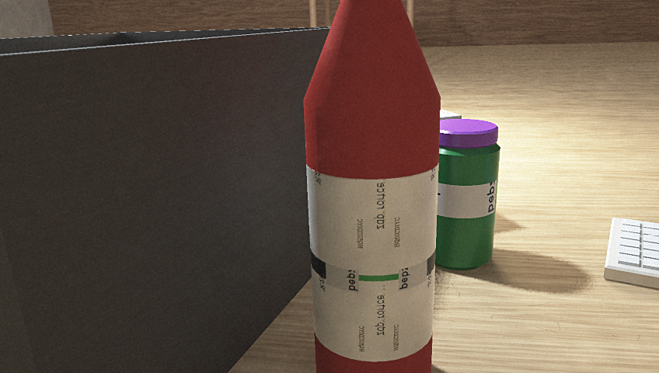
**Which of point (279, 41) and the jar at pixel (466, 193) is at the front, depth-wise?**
Point (279, 41).

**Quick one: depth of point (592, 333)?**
Around 38.4 cm.

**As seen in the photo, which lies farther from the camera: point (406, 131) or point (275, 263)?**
Point (275, 263).

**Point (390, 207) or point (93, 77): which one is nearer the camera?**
Point (93, 77).

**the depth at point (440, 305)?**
Around 42.8 cm.

